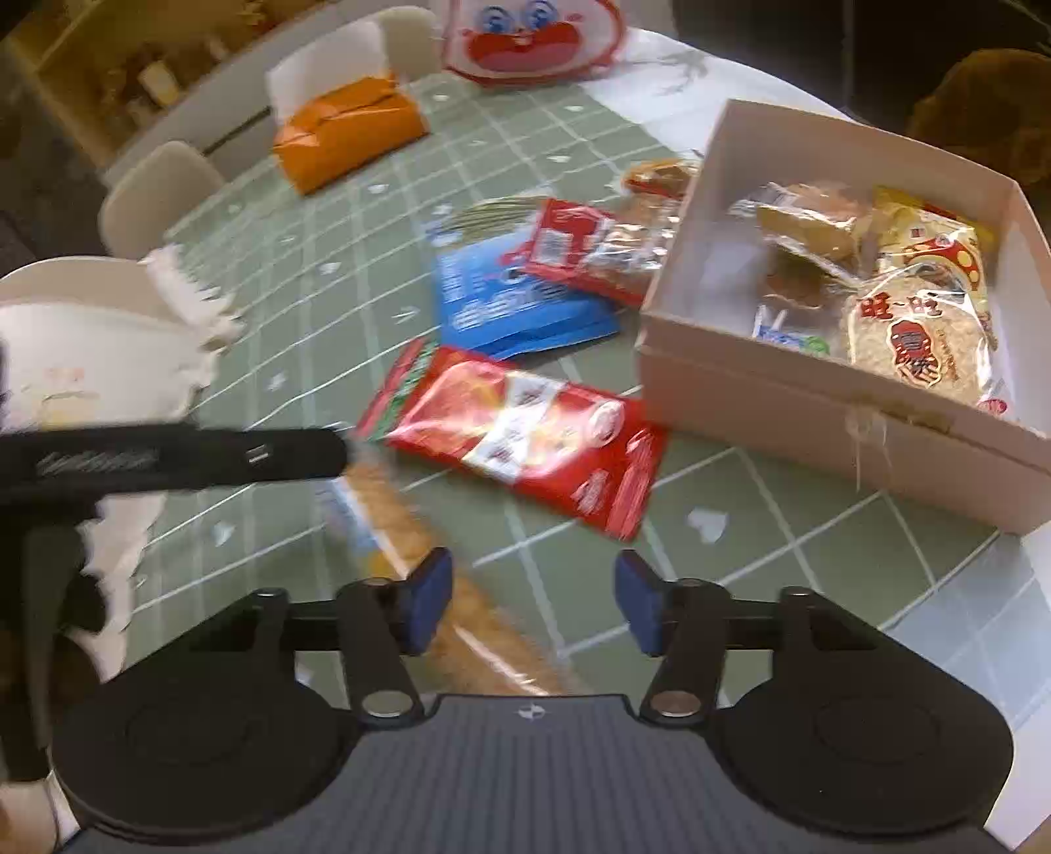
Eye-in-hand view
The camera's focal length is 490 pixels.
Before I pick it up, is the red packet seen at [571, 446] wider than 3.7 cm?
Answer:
yes
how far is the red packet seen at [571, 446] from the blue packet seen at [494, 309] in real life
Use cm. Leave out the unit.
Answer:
9.2
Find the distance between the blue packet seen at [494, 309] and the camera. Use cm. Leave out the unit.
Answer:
25.5
